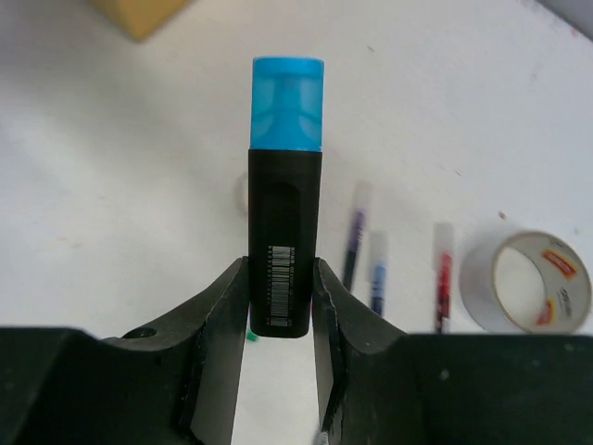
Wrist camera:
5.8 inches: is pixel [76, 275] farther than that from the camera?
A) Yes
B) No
A) Yes
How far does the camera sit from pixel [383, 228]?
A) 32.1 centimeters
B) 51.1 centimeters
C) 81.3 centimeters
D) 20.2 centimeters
A) 32.1 centimeters
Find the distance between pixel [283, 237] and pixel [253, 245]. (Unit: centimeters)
1.2 centimeters
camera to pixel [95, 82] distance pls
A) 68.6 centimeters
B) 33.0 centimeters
B) 33.0 centimeters
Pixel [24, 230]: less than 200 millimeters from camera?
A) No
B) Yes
A) No
